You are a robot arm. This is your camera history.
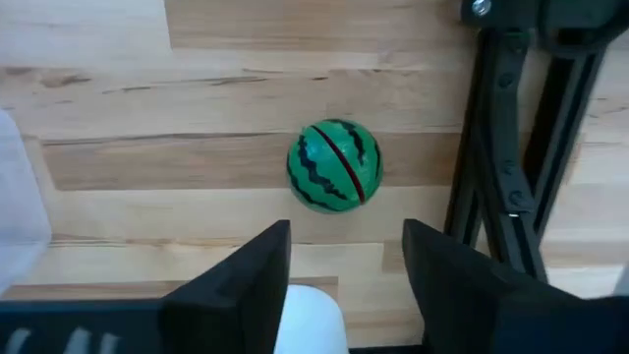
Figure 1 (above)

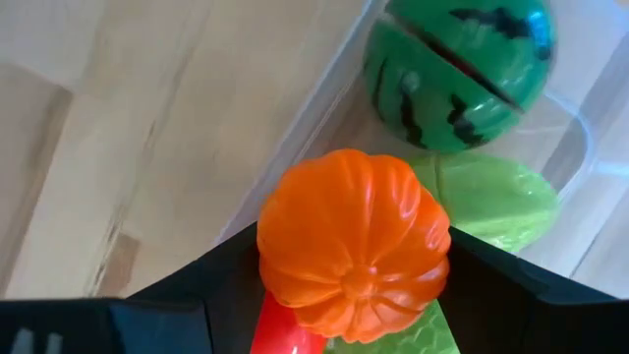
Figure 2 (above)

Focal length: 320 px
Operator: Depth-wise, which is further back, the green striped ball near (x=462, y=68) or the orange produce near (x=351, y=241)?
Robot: The green striped ball
